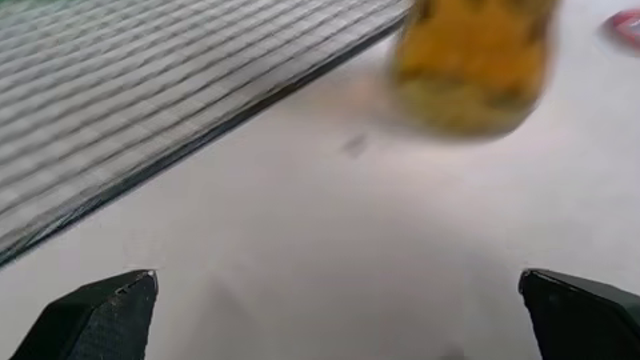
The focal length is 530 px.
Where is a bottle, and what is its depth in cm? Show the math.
Position in the image: (488, 24)
Edge pixels: (412, 6), (549, 39)
Apparent span = √((549 − 412)² + (39 − 6)²) = 141 px
Real span ≈ 4.5 cm
Distance = focal length × real span / apparent span = 530 × 4.5 / 141 = 16.9 cm
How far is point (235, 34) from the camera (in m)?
0.247
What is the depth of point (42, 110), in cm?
19.7
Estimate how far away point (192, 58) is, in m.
0.227
